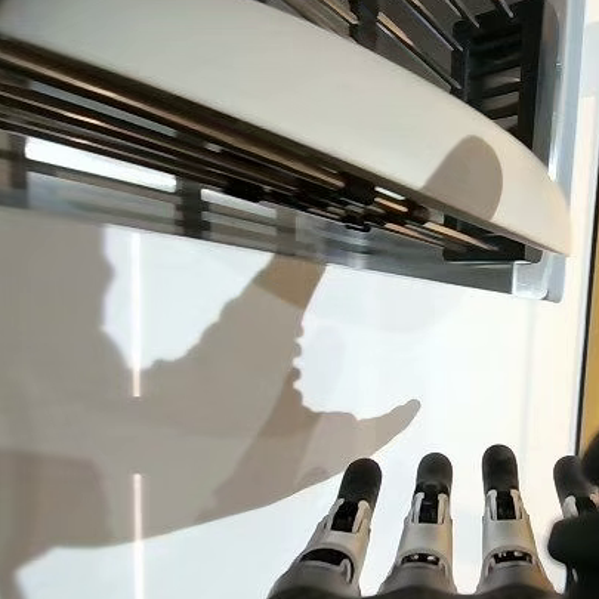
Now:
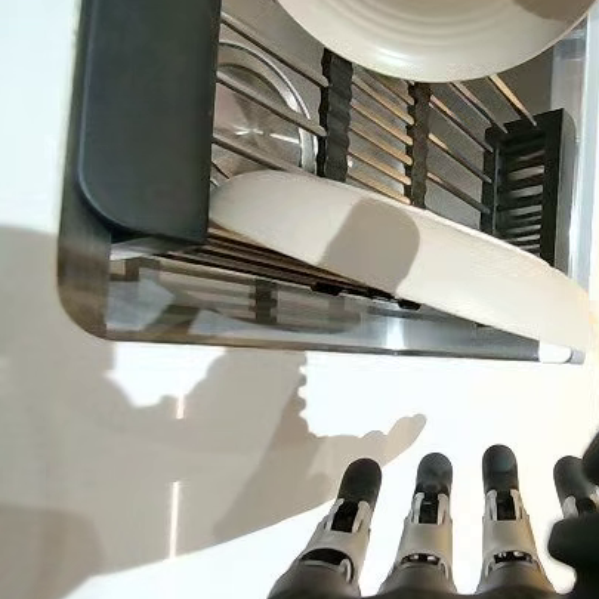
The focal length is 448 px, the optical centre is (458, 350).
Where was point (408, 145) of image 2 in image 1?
[352, 24]
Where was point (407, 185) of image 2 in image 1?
hidden
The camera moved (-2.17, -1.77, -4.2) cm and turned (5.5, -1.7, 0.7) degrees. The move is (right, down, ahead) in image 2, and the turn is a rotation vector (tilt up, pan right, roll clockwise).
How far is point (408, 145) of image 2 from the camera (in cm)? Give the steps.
In image 1: (352, 24)
Lens distortion: small
Without the rotation = (352, 24) rotated by (-5.5, 1.7, -0.7) degrees = (368, 89)
Shift in y = 89 - 145 = -56 px
Pixels from centre = 89 - 350 = -261 px
Depth = (focal length · move down - pixels from centre · move ahead) / shift = (448 · (-1.77) - (-261) · (-4.2)) / (-56) = (-792.96 - 1096.2) / (-56) = -1889.16 / (-56) = 33.7 cm
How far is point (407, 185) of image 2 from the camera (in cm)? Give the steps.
In image 1: hidden, so can't triangulate
Depth by eye ≈ 34.5 cm
